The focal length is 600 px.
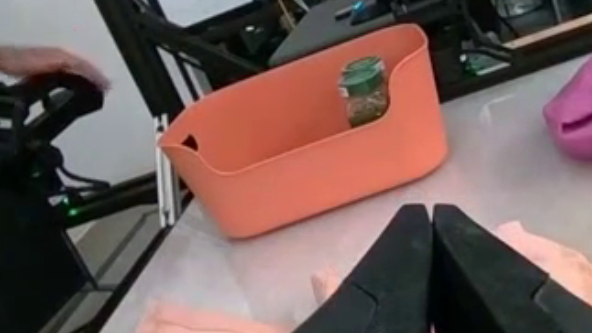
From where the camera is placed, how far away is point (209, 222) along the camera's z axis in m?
0.691

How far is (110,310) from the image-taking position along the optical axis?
0.594 metres

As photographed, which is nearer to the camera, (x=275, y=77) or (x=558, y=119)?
(x=558, y=119)

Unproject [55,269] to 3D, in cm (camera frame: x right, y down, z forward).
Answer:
(-107.7, 46.5, 291.3)

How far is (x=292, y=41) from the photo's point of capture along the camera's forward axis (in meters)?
1.296

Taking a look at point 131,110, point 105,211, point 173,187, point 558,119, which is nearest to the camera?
point 558,119

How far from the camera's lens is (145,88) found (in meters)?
0.799

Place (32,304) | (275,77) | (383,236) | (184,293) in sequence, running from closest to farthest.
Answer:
(383,236) < (184,293) < (275,77) < (32,304)

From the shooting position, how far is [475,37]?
77.3 centimetres

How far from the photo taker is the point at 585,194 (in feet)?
1.399

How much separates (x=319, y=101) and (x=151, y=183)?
30.9 cm

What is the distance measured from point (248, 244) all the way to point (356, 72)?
0.197 metres

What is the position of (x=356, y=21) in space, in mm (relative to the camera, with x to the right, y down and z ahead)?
(123, -293, 1183)

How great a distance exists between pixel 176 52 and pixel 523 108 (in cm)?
46.1

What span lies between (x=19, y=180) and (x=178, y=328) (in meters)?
0.526

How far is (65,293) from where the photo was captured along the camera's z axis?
2.940 metres

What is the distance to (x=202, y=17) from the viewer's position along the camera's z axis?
11.892 ft

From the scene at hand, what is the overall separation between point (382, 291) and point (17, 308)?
2.931m

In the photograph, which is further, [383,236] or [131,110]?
[131,110]

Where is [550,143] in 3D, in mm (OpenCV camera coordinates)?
(233, -21, 522)

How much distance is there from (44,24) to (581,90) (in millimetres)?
2839

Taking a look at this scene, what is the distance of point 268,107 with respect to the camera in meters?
0.712

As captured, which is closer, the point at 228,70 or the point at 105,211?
the point at 228,70
